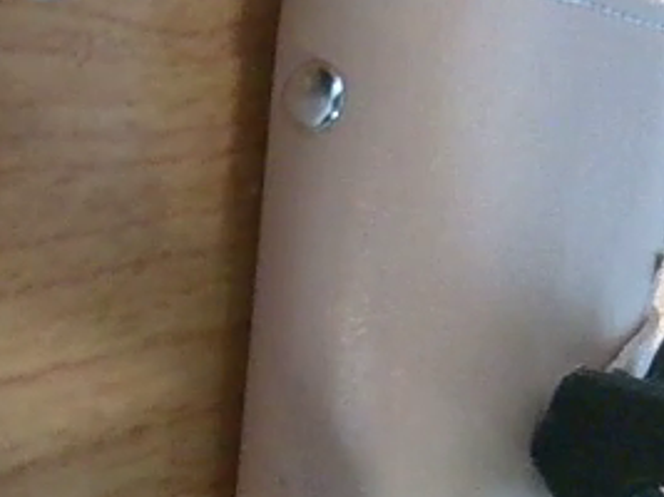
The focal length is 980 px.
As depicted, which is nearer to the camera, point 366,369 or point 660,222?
point 366,369

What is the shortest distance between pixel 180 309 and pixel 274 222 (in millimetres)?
14

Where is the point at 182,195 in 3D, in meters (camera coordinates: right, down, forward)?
(-0.015, -0.005, 0.100)

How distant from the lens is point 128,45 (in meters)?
0.092

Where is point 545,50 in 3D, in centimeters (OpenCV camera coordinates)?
(2.3, -2.1, 11.0)

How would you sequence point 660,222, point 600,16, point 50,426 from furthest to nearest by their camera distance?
point 660,222, point 600,16, point 50,426

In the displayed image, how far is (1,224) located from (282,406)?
0.119ft

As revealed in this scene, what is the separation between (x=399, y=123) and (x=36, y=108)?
36mm

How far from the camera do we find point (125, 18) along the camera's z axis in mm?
91

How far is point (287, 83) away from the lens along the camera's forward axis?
0.101 metres

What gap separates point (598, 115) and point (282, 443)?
2.13 inches

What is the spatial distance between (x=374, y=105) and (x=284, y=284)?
0.067 ft

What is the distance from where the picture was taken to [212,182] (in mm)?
103

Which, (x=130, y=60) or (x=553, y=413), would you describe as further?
(x=553, y=413)

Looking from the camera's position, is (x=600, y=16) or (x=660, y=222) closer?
(x=600, y=16)

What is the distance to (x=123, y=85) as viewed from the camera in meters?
0.092

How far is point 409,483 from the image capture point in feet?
0.358

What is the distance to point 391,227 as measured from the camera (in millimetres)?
102

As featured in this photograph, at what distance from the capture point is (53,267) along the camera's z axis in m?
0.089

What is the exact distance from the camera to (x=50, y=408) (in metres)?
0.091

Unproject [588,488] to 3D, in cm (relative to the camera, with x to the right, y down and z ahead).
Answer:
(3.1, 2.9, 12.1)

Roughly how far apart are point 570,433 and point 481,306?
0.079 ft

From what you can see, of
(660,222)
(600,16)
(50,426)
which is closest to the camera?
(50,426)
